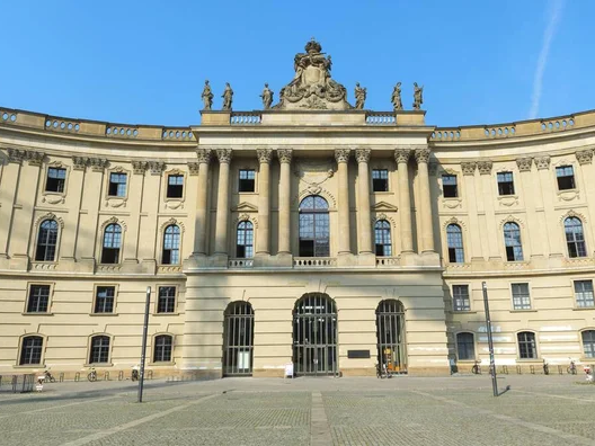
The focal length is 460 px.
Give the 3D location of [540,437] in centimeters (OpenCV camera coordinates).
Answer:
(542, 479, 1001)

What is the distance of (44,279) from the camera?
35431 millimetres

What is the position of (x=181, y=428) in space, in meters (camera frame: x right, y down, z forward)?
(-3.04, 5.42, 12.16)

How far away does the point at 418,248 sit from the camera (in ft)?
118

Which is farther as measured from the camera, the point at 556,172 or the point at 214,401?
the point at 556,172

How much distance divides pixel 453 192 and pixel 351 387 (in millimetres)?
21744

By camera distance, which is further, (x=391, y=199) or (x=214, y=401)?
(x=391, y=199)

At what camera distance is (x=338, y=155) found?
3689 cm

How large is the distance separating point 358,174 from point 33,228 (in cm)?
2592

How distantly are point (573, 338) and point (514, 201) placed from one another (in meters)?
11.7

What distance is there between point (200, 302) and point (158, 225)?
8.59 m

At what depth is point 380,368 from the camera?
31792 mm

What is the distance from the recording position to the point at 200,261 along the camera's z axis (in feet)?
113

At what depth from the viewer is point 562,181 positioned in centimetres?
3754

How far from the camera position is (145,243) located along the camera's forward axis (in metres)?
37.8

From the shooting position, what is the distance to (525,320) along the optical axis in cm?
3544

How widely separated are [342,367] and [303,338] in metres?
3.43

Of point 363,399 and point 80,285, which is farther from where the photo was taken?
point 80,285

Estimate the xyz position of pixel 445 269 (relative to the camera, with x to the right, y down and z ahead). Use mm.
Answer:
(12181, 3839, 37151)

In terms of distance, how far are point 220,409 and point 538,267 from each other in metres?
30.0

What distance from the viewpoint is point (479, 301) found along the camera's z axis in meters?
36.2
